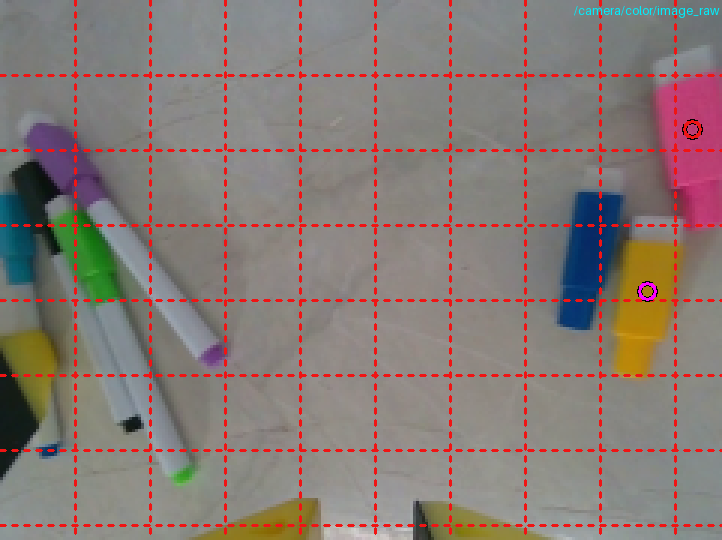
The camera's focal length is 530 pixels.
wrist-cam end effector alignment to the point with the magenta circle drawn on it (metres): 0.069 to the right, 0.022 up
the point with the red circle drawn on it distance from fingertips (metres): 0.115
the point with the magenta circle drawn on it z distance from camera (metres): 0.131
